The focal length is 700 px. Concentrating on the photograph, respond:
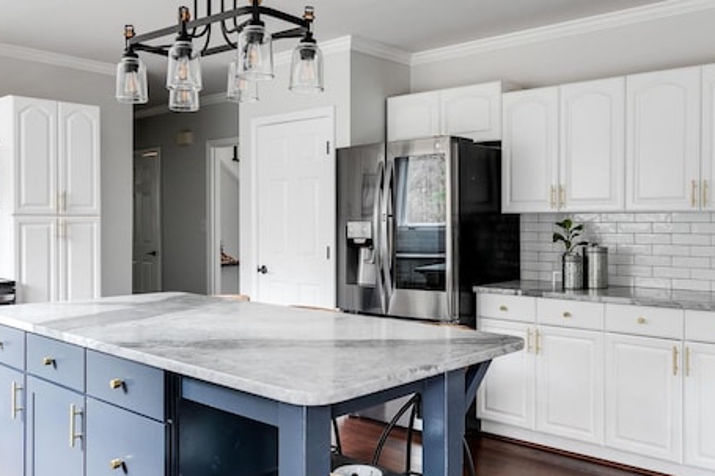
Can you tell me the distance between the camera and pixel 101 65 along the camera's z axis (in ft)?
17.8

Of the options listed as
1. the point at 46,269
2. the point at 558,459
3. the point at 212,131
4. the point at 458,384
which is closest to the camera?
the point at 458,384

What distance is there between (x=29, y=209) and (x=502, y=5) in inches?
127

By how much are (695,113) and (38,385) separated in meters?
3.31

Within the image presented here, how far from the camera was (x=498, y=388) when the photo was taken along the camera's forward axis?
4.12 metres

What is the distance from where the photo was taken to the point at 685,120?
12.0 feet

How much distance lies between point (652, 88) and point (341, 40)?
1980mm

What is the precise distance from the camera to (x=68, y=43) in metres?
4.82

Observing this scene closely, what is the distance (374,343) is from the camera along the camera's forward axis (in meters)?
2.16

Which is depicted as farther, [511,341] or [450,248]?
[450,248]

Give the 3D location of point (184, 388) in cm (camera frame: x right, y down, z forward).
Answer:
(-49, 42, 196)

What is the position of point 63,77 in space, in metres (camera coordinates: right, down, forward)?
(-2.24, -1.22, 5.24)

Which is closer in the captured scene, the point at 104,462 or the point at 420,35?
the point at 104,462

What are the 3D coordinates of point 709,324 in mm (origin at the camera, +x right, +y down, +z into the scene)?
(1651, 405, 3357)

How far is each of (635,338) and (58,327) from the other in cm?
270

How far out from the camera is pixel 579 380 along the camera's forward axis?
3785mm

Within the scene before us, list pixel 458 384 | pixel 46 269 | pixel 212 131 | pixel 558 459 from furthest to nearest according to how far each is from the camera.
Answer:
1. pixel 212 131
2. pixel 46 269
3. pixel 558 459
4. pixel 458 384

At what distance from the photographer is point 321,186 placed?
4.88m

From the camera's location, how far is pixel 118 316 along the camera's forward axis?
8.80ft

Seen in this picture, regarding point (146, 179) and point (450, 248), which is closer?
point (450, 248)

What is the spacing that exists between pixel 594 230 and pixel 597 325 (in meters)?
0.80

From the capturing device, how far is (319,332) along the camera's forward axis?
92.6 inches

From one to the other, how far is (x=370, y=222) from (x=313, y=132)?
895 mm
